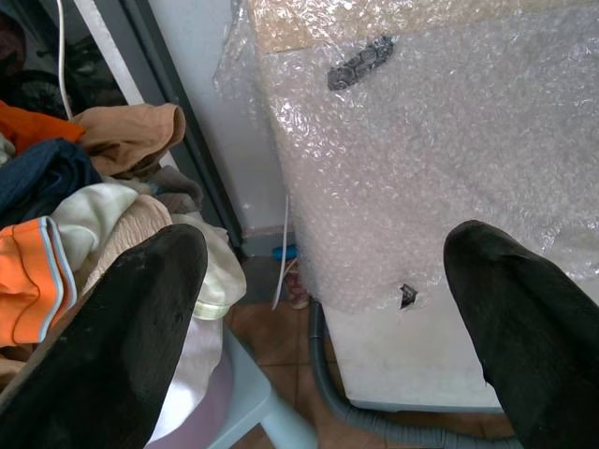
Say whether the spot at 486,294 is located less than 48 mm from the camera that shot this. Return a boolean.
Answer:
false
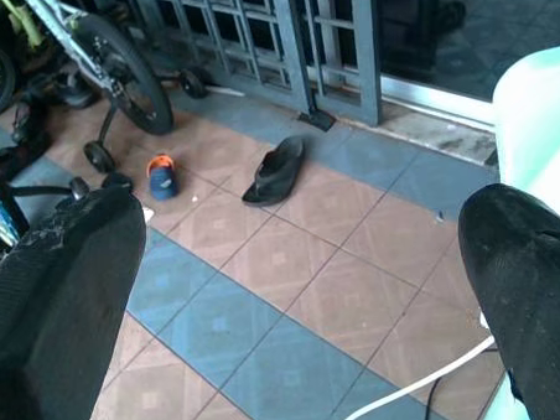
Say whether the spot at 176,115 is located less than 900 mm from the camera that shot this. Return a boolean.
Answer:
false
